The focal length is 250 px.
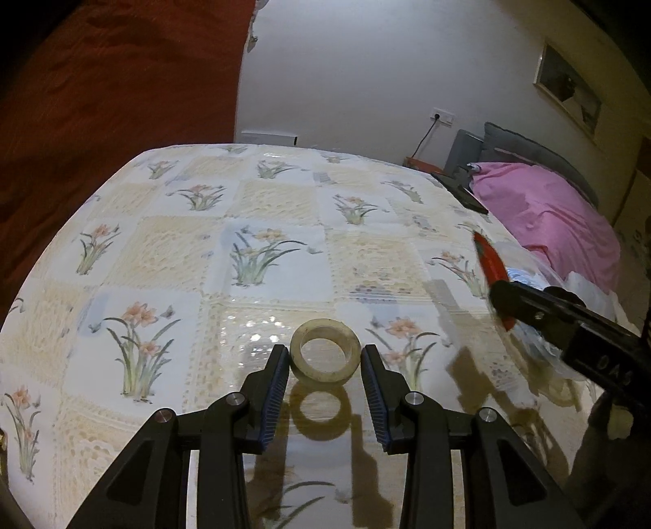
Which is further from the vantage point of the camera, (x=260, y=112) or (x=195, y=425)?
(x=260, y=112)

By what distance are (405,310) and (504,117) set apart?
2109 mm

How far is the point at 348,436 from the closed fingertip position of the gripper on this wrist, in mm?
57

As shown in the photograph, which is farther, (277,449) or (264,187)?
(264,187)

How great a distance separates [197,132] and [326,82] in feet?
3.005

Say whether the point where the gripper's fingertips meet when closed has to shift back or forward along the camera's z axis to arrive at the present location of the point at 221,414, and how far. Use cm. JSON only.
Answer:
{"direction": "back", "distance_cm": 6.1}

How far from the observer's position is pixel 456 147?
4.762ft

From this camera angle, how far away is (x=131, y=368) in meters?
0.124

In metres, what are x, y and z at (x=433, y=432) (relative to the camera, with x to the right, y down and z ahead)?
(0.032, 0.044, 0.062)

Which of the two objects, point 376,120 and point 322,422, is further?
point 376,120

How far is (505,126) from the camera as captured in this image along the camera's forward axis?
1.283 metres

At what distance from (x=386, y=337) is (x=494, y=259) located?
0.329ft

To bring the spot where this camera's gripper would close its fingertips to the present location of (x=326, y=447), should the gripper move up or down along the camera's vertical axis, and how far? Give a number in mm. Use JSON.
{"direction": "down", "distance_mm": 59}

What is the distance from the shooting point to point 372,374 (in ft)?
0.318

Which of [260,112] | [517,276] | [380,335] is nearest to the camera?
[380,335]

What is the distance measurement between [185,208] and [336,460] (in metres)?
0.287

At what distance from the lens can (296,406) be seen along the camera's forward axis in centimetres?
14.0

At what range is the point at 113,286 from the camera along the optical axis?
0.523 feet

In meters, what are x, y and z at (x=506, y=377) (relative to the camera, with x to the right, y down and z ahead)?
(0.168, 0.085, 0.181)

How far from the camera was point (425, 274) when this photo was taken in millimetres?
253

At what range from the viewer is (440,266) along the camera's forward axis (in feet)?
0.887

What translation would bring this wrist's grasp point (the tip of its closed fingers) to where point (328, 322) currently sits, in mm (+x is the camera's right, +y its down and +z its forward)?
(1, -16, 5)

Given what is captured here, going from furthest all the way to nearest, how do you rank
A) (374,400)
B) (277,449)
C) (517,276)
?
(517,276) > (277,449) > (374,400)

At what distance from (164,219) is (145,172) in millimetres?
176

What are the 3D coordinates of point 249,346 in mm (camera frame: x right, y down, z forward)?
(-52, 40, 161)

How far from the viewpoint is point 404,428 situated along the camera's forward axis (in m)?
0.070

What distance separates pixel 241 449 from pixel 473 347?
8.27 inches
